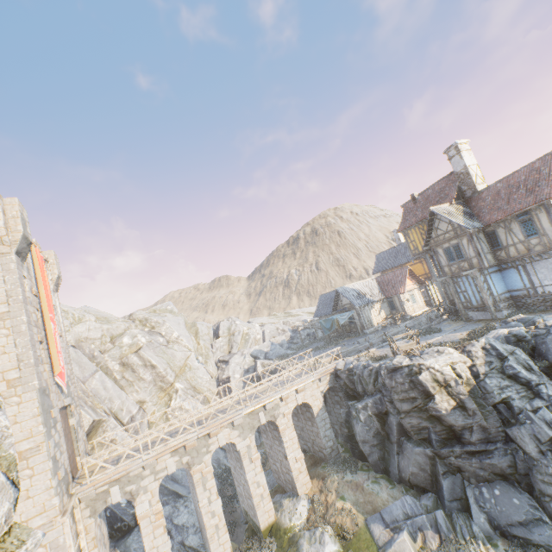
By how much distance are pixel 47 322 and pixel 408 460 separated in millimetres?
22026

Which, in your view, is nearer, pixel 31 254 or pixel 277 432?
pixel 31 254

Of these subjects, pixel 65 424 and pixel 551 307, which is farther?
pixel 551 307

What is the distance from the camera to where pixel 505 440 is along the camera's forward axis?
13.8m

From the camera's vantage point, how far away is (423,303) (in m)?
36.4

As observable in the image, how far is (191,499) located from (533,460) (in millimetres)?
21731

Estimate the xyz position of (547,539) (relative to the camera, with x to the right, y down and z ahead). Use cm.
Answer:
(1124, 1092, 1144)

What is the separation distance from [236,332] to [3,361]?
30.7 m

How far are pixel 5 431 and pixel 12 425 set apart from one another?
706 centimetres

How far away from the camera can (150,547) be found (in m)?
14.4

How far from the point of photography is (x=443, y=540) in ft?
42.1

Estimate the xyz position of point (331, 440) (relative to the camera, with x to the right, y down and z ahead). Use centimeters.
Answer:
(415, 1227, 2061)

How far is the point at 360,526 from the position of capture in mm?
15102

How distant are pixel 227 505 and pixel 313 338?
23880mm

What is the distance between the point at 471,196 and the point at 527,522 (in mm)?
21933

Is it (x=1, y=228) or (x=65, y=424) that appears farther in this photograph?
(x=65, y=424)

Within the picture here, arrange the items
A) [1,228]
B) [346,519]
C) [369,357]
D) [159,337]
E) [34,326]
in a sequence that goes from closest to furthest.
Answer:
1. [1,228]
2. [34,326]
3. [346,519]
4. [369,357]
5. [159,337]

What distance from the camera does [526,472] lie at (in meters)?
12.9

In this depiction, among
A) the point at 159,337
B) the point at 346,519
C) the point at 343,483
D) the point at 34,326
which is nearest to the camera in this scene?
the point at 34,326

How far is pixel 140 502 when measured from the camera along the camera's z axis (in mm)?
14727

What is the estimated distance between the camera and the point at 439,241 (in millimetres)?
24234

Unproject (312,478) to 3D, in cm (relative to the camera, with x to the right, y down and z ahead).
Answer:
(262, 1444, 1970)

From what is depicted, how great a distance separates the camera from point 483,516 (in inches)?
521
